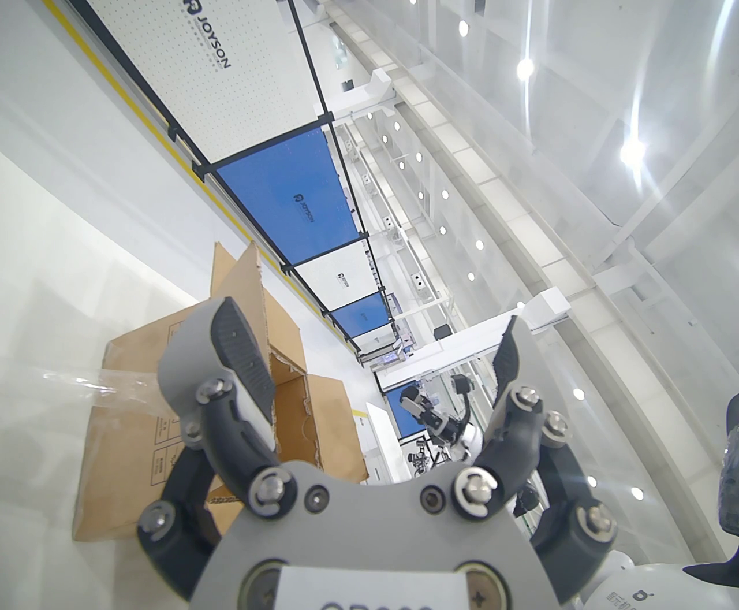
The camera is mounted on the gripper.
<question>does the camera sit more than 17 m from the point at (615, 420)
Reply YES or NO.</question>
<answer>NO</answer>
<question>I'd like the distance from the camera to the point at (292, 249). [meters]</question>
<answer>3.290 m</answer>
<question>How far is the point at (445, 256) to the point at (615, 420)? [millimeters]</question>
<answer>6680 mm</answer>
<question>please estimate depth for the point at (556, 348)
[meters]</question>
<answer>7.607 m</answer>
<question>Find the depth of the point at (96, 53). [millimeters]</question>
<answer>1359 mm</answer>
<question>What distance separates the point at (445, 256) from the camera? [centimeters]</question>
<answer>973.1 cm</answer>
